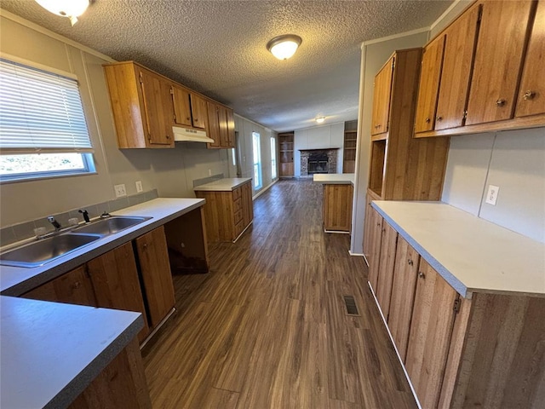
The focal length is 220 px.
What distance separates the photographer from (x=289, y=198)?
6.64 metres

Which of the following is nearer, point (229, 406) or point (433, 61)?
point (229, 406)

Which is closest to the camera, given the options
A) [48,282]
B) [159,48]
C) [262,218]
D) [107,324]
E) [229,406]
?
[107,324]

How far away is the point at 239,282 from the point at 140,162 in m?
1.73

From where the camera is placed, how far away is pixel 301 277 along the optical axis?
2539mm

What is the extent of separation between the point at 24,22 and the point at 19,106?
549 millimetres

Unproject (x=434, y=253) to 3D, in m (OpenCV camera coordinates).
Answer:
(0.79, 0.24, 1.05)

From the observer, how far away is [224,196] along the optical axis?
334 cm

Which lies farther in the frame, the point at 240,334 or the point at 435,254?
the point at 240,334

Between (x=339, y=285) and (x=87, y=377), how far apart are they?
225 centimetres

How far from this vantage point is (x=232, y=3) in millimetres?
1465

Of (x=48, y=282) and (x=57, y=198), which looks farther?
(x=57, y=198)

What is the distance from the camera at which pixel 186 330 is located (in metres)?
1.84

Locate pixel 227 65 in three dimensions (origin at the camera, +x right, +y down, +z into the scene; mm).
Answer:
(-502, -1564, 2432)

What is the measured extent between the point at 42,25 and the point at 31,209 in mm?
1280

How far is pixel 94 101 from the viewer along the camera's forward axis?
1893 mm

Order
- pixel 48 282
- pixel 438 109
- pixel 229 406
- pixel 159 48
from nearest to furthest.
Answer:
pixel 48 282 → pixel 229 406 → pixel 438 109 → pixel 159 48

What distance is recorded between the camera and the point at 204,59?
2.24 metres

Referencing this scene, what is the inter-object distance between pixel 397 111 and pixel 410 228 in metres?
1.14

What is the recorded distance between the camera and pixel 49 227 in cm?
157

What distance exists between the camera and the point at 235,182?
12.4 feet

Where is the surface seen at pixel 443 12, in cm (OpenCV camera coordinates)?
(142, -160, 180)

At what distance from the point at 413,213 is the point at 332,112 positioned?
595 centimetres
